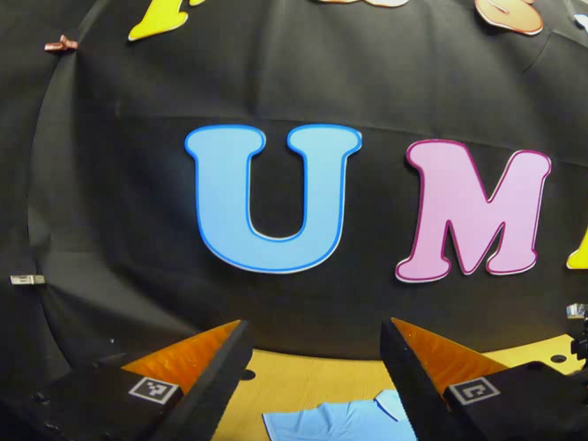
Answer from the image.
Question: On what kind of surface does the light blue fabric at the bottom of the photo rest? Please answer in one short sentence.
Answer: It rests on a yellow surface with dark round spots.

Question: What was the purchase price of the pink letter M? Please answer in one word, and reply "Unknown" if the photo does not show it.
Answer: Unknown

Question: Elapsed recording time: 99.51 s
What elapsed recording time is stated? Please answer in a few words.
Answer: 99.51 seconds

Question: Give me the range from the camera to the table at (283, 389). (Unit: millimetres) Reply in plain English.
Answer: 536 mm or so.

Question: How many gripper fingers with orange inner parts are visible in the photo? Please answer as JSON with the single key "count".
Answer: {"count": 2}

Question: How far off is the surface at (181, 314) from whoever took this picture? (Unit: millimetres) Reply in plain English.
Answer: Depth: 650 mm.

Question: Depth to the surface at (325, 113), please. (Unit: millimetres) Reply in plain English.
Answer: Close to 450 mm.

